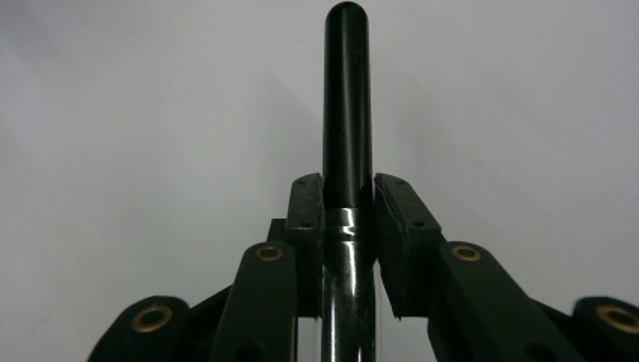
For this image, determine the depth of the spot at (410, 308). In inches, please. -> 3.0 in, roughly.
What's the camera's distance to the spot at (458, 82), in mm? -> About 208 mm from the camera.
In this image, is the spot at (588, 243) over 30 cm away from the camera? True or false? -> false
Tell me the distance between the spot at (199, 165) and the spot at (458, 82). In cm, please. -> It comes to 16.7 cm.
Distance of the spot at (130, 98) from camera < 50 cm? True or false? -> true
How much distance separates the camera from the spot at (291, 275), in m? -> 0.063 m.
